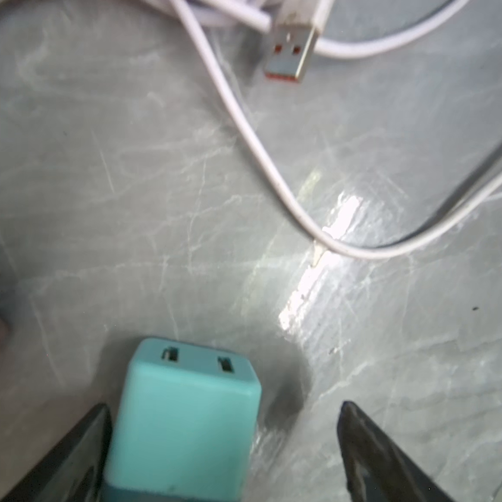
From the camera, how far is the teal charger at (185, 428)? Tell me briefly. Approximately 7.8cm.
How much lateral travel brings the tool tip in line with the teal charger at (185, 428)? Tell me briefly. Best guess: 1.1cm left.
